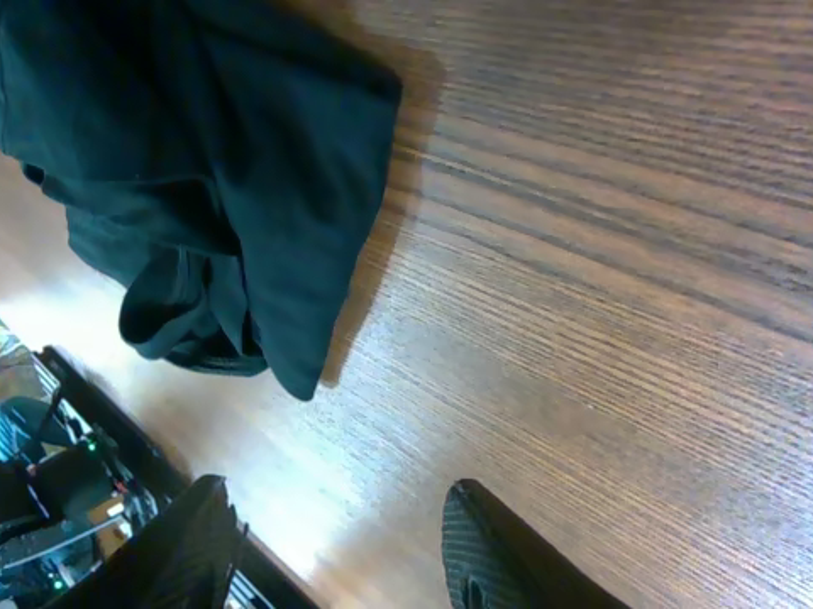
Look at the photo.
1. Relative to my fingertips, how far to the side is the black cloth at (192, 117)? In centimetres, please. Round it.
left by 5
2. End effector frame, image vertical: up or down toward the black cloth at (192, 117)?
up
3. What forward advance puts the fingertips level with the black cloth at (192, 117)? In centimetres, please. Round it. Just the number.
14
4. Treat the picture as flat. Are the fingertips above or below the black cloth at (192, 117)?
below
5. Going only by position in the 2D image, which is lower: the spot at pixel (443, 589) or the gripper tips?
the spot at pixel (443, 589)
